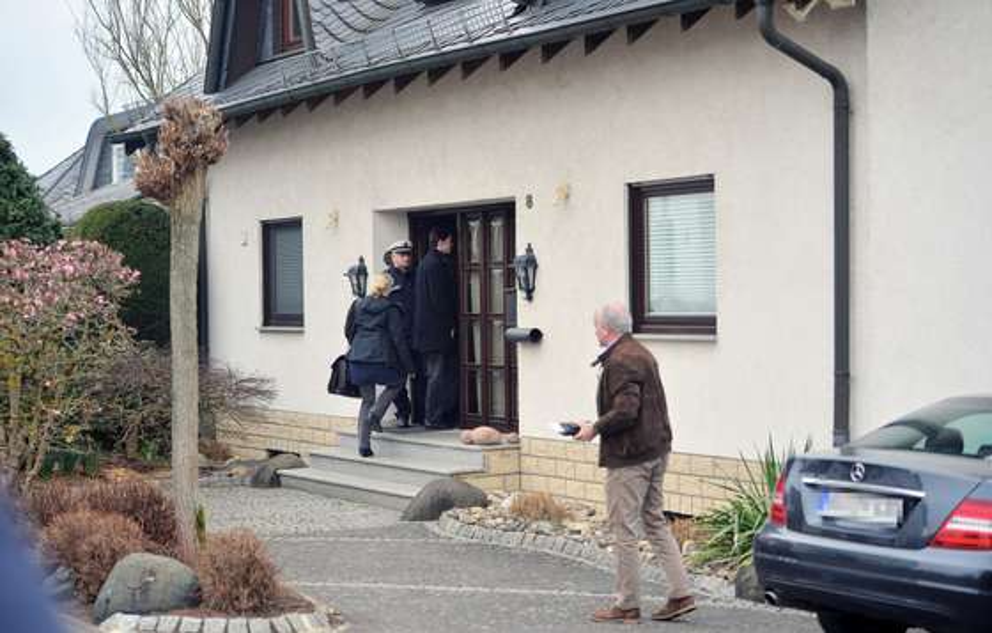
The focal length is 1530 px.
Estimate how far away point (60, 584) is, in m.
8.297
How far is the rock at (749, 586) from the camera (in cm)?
860.2
